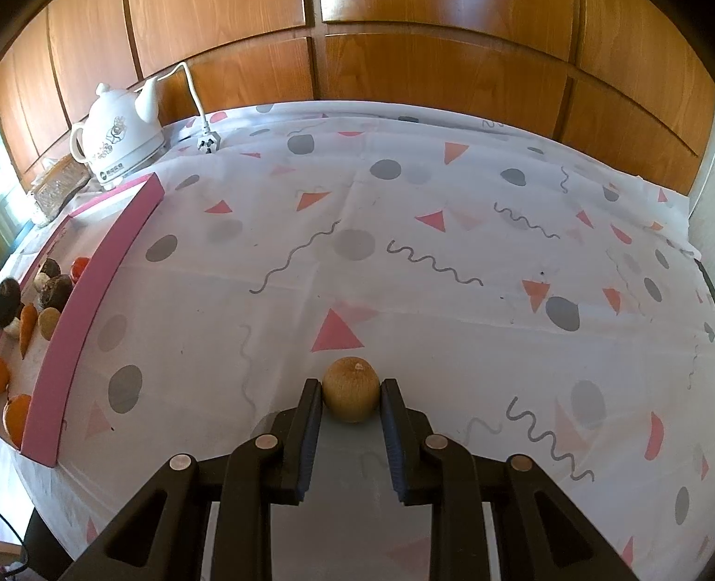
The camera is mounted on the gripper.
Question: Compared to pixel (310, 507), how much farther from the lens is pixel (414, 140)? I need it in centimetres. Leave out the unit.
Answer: 17.3

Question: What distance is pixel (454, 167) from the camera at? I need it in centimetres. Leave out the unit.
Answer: 26.5

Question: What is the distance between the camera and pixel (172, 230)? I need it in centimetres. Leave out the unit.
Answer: 20.8

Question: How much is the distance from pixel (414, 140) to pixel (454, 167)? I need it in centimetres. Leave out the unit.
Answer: 4.9

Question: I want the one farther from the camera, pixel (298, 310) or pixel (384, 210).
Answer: pixel (384, 210)

